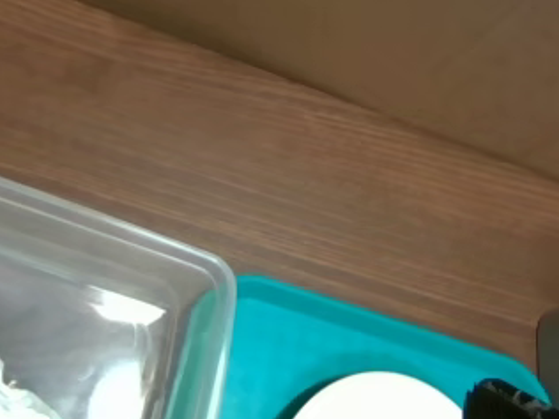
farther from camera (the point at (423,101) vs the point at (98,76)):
The point at (423,101).
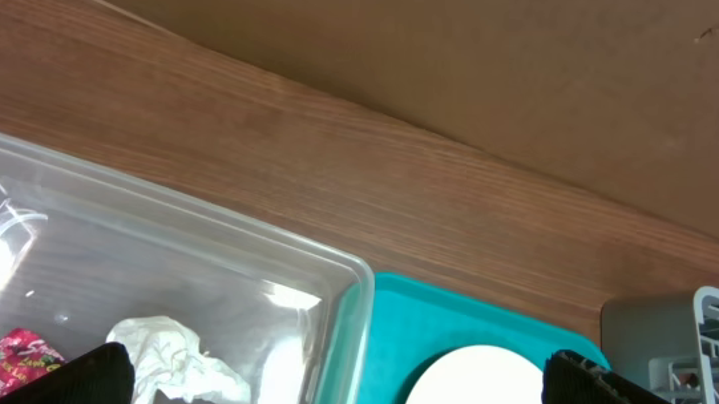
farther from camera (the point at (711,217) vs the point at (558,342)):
The point at (711,217).
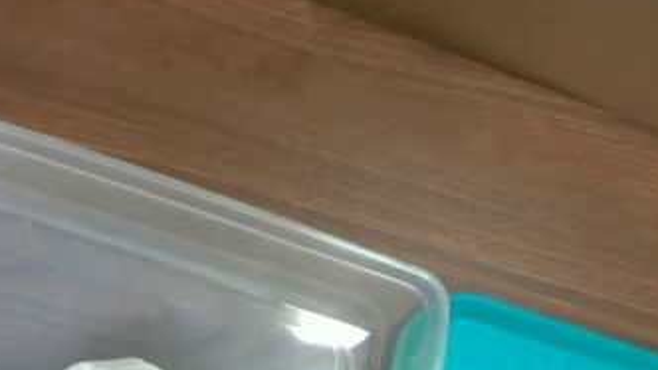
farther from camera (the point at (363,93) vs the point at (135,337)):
The point at (363,93).
